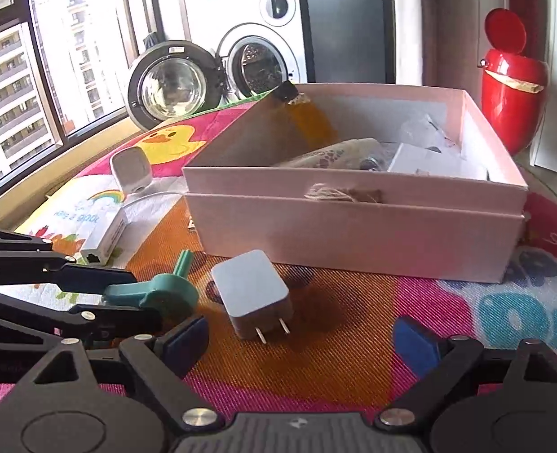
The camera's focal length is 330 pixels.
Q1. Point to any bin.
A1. (513, 85)

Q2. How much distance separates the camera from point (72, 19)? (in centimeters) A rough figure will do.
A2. 157 cm

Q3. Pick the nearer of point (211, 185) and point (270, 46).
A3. point (211, 185)

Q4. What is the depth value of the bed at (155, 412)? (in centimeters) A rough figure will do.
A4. No bed in view, so I can't say.

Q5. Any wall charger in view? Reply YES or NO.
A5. YES

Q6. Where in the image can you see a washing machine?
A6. (259, 49)

